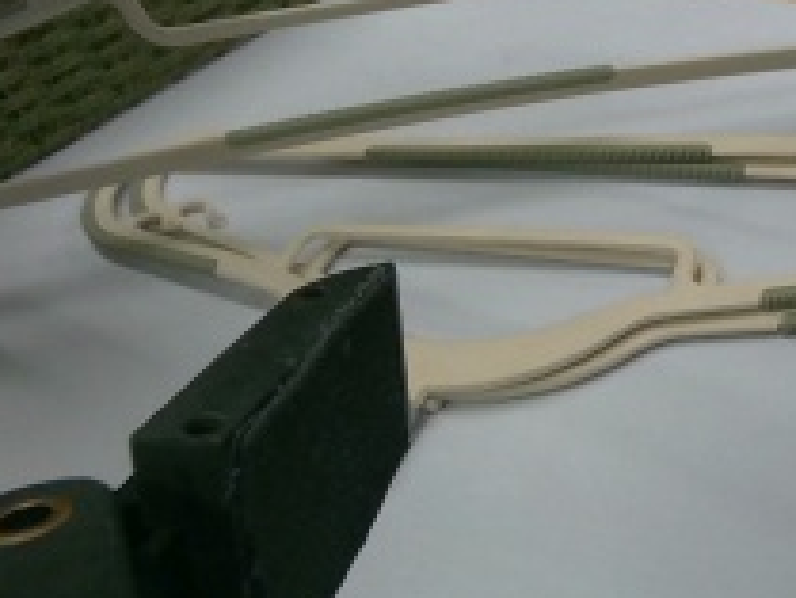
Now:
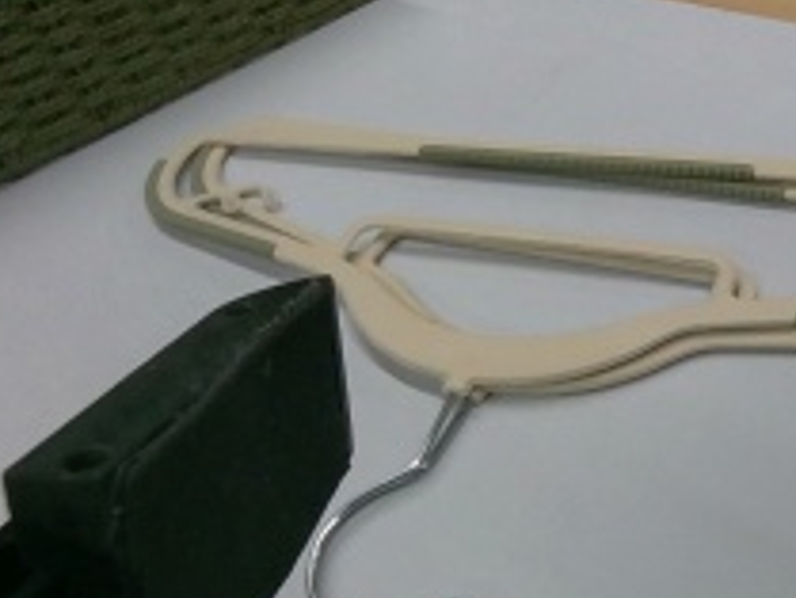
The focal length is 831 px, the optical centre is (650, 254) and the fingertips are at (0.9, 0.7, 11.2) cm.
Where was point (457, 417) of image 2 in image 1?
[413, 429]
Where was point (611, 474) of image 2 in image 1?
[575, 477]
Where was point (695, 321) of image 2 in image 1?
[657, 310]
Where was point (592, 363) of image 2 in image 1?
[553, 361]
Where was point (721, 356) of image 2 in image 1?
[685, 344]
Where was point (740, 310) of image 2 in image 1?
[703, 295]
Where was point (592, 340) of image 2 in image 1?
[552, 338]
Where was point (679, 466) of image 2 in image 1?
[647, 463]
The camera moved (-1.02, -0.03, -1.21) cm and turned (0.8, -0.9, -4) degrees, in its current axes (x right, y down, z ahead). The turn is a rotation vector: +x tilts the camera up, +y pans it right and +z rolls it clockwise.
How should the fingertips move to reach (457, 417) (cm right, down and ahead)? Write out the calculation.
In image 1: (413, 429)
Lens distortion: small
With the camera's turn undone = (413, 429) rotated by (-0.8, 0.9, 4) degrees = (414, 424)
Disparity in x = 414 - 457 = -43 px
Pixels from centre = 414 - 650 = -236 px
Depth = (focal length × move right - pixels from centre × move ahead) / disparity = (831 × (-1.02) - (-236) × (-1.21)) / (-43) = (-847.62 - 285.56) / (-43) = -1133.18 / (-43) = 26.4 cm
Right of the camera = (x - centre x) × depth / focal length = (457 - 650) × 26.4 / 831 = -6.1 cm
Down from the camera = (y - centre y) × depth / focal length = (417 - 254) × 26.4 / 831 = 5.2 cm
Offset = (right, down, depth) - fingertips = (-6.1, 5.2, 26.4) - (0.9, 0.7, 11.2) = (-7.0, 4.5, 15.2) cm
Between the fingers? no
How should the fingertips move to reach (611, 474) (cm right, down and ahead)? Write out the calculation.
In image 1: (575, 477)
Lens distortion: small
With the camera's turn undone = (575, 477) rotated by (-0.8, 0.9, 4) degrees = (572, 484)
Disparity in x = 572 - 611 = -39 px
Pixels from centre = 572 - 650 = -78 px
Depth = (focal length × move right - pixels from centre × move ahead) / disparity = (831 × (-1.02) - (-78) × (-1.21)) / (-39) = (-847.62 - 94.38) / (-39) = -942 / (-39) = 24.2 cm
Right of the camera = (x - centre x) × depth / focal length = (611 - 650) × 24.2 / 831 = -1.1 cm
Down from the camera = (y - centre y) × depth / focal length = (474 - 254) × 24.2 / 831 = 6.4 cm
Offset = (right, down, depth) - fingertips = (-1.1, 6.4, 24.2) - (0.9, 0.7, 11.2) = (-2.0, 5.7, 13.0) cm
Between the fingers? no
